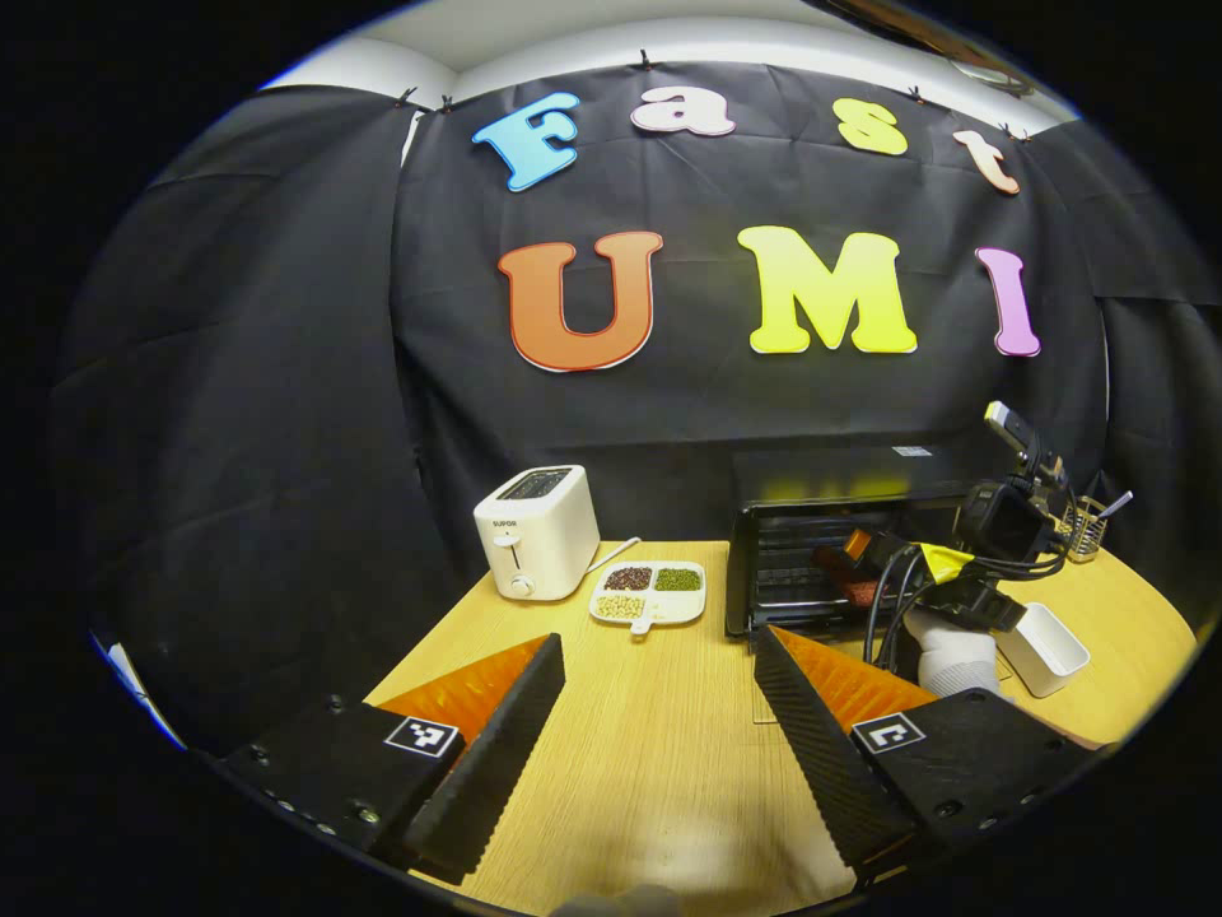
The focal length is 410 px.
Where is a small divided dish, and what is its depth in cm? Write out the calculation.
Pixel: (647, 590)
Opposite edges: (590, 598), (704, 596)
Size in the image = sqrt((704 - 590)**2 + (598 - 596)**2) = 114 px
True size ~ 14.6 cm
Depth = focal length * true size / size in the image = 410 * 14.6 / 114 = 52.5 cm
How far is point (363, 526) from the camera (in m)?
0.557
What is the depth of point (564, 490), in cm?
53.1
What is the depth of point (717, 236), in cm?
61.1
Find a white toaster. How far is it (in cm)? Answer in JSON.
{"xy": [533, 517], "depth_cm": 46.9}
